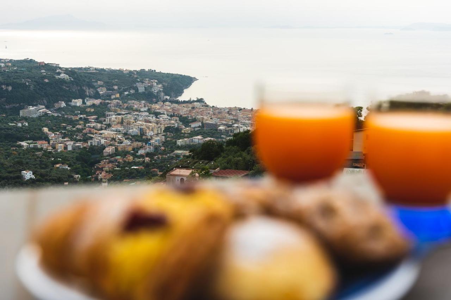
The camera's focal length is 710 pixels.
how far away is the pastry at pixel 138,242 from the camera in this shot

0.506 m

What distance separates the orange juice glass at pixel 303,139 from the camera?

0.539 m

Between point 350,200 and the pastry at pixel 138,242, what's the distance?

0.155 m

